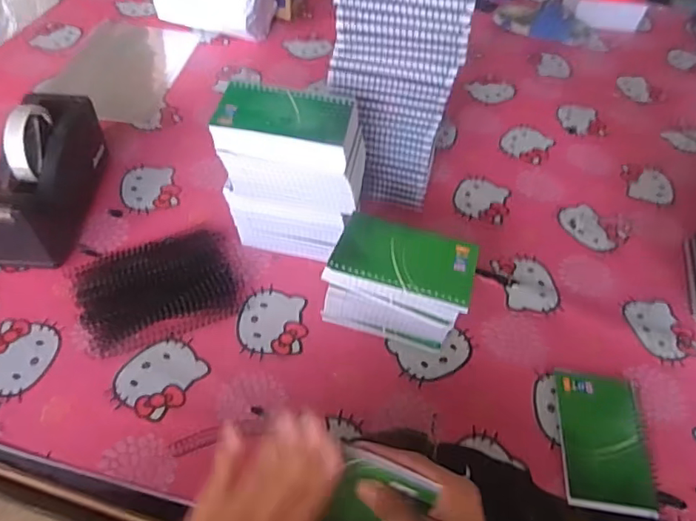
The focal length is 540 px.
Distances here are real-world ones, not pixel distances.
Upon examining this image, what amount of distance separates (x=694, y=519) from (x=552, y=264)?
302 millimetres

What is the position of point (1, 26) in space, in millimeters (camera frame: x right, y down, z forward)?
(-651, -440, 1006)

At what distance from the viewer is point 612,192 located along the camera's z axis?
0.771 meters

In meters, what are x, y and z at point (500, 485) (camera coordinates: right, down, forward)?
(0.143, 0.210, 0.503)

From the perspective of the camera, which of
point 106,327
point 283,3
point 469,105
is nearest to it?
point 106,327

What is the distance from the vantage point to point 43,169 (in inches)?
23.64

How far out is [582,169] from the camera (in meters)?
0.798

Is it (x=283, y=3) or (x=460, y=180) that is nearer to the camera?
(x=460, y=180)

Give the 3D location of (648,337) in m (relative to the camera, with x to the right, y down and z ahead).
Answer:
(0.344, 0.088, 0.613)

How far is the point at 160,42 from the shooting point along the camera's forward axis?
37.69 inches

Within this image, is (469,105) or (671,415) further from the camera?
(469,105)

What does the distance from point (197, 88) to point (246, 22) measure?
14.7 cm

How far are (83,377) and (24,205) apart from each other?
7.35 inches

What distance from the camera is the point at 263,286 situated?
2.019 feet

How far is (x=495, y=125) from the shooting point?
85.0 centimetres

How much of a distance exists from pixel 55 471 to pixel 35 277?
22.5 centimetres

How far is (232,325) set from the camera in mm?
579

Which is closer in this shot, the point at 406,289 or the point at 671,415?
the point at 406,289

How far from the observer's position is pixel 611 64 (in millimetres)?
998

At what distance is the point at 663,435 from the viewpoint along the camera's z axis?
0.540 metres

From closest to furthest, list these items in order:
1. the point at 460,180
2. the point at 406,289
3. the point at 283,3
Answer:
the point at 406,289 → the point at 460,180 → the point at 283,3

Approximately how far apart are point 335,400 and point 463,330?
6.63 inches

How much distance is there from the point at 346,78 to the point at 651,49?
2.648ft
